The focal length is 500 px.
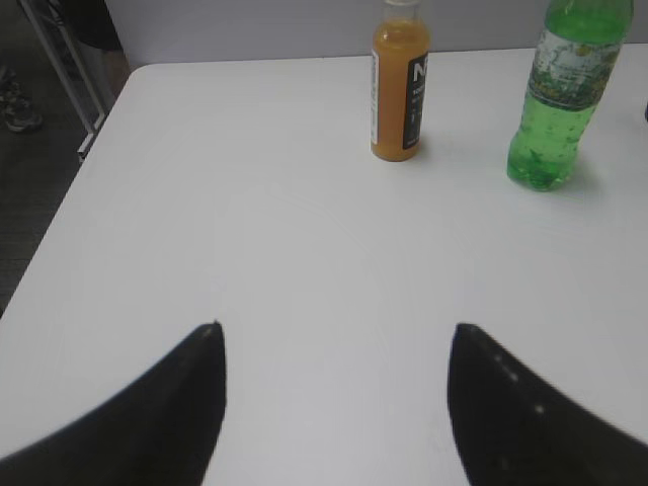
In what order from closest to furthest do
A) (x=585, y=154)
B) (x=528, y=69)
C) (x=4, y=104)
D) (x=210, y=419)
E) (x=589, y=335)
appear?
(x=210, y=419) → (x=589, y=335) → (x=585, y=154) → (x=528, y=69) → (x=4, y=104)

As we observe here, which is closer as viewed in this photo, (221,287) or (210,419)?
(210,419)

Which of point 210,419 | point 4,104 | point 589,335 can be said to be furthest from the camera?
point 4,104

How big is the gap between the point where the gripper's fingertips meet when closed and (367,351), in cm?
24.4

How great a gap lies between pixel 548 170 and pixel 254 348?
0.294 m

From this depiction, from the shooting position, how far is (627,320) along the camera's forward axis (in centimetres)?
37.2

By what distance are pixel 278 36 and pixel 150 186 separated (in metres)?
0.264

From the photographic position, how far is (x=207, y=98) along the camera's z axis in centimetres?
57.7

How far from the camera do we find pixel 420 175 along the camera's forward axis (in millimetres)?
485

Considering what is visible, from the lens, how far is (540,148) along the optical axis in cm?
42.7

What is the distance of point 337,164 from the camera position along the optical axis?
19.59 inches

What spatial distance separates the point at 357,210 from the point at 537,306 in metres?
0.169

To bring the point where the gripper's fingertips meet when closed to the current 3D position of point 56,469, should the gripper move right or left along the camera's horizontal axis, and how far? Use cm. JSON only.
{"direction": "left", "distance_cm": 3.6}

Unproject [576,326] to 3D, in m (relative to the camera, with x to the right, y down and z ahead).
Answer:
(0.184, 0.072, 0.370)

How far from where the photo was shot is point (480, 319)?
37.4 centimetres

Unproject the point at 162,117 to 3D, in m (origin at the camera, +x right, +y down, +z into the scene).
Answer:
(-0.182, -0.123, 0.551)

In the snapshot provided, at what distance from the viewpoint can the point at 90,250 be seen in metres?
0.422

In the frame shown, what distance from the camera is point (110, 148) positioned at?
515mm

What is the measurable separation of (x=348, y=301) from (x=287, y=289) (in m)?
0.050

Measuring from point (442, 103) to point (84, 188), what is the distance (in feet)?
1.273

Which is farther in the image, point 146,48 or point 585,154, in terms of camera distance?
point 146,48

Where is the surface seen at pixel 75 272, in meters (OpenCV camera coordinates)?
(-0.204, 0.035, 0.406)

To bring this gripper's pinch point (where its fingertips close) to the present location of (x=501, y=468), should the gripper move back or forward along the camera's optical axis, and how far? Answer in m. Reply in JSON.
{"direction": "back", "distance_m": 0.030}

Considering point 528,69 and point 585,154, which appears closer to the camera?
point 585,154

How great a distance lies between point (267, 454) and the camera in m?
0.309

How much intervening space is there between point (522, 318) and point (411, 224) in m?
0.121

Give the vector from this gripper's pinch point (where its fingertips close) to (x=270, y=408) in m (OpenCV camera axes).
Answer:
(-0.039, 0.086, 0.209)
